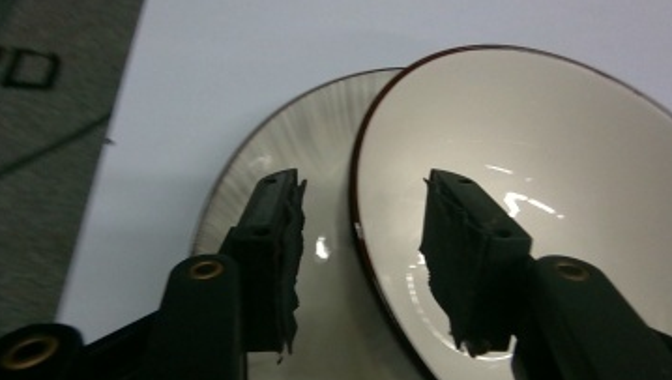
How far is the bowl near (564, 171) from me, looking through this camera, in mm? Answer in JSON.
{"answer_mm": 167}
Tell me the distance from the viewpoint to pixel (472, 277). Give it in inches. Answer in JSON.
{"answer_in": 3.0}
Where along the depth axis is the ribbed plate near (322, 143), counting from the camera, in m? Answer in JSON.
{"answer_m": 0.161}
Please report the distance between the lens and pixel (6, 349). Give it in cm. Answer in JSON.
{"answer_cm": 5.4}
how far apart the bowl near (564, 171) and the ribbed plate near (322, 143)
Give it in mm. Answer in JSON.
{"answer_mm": 99}
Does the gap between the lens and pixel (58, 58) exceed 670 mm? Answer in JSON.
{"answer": true}
